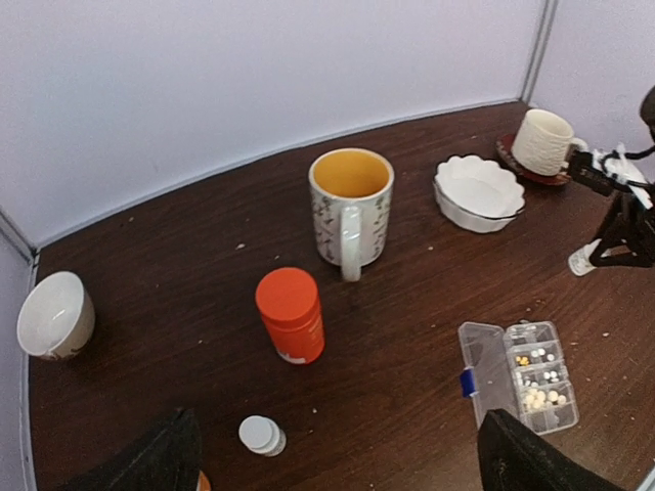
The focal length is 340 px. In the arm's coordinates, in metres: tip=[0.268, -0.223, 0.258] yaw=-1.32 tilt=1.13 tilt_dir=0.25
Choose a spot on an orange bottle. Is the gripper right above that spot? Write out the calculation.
Orange bottle: at (291, 315)
Going straight down, the gripper lands at: (341, 480)
Error right in the image: about -0.040 m
Error up in the image: about 0.119 m
Image right, in the arm's axes = (cos(yaw), sin(yaw)) = (cos(-1.32), sin(-1.32)) = (0.248, -0.969)
Image up, in the arm's axes = (-sin(yaw), cos(yaw)) = (0.969, 0.248)
Move = error right * image right + error up * image up = -0.040 * (0.248, -0.969) + 0.119 * (0.969, 0.248) = (0.105, 0.068) m
New position = tip + move = (0.268, -0.223) + (0.105, 0.068) = (0.373, -0.155) m
Length of the move = sqrt(0.105^2 + 0.068^2) = 0.125 m
Lined up (within 0.02 m)? 0.125 >= 0.02, so no
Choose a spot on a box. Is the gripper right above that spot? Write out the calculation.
Box: at (522, 373)
Going straight down, the gripper lands at: (341, 480)
Error right in the image: about 0.197 m
Error up in the image: about 0.094 m
Image right, in the arm's axes = (cos(yaw), sin(yaw)) = (cos(-1.32), sin(-1.32)) = (0.248, -0.969)
Image up, in the arm's axes = (-sin(yaw), cos(yaw)) = (0.969, 0.248)
Move = error right * image right + error up * image up = 0.197 * (0.248, -0.969) + 0.094 * (0.969, 0.248) = (0.140, -0.168) m
New position = tip + move = (0.268, -0.223) + (0.140, -0.168) = (0.408, -0.391) m
Length of the move = sqrt(0.140^2 + (-0.168)^2) = 0.219 m
Lined up (within 0.02 m)? 0.219 >= 0.02, so no
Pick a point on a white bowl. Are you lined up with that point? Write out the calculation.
White bowl: at (53, 315)
Going straight down, the gripper lands at: (341, 480)
Error right in the image: about -0.374 m
Error up in the image: about 0.140 m
Image right, in the arm's axes = (cos(yaw), sin(yaw)) = (cos(-1.32), sin(-1.32)) = (0.248, -0.969)
Image up, in the arm's axes = (-sin(yaw), cos(yaw)) = (0.969, 0.248)
Move = error right * image right + error up * image up = -0.374 * (0.248, -0.969) + 0.140 * (0.969, 0.248) = (0.043, 0.397) m
New position = tip + move = (0.268, -0.223) + (0.043, 0.397) = (0.311, 0.174) m
Length of the move = sqrt(0.043^2 + 0.397^2) = 0.399 m
Lined up (within 0.02 m)? 0.399 >= 0.02, so no
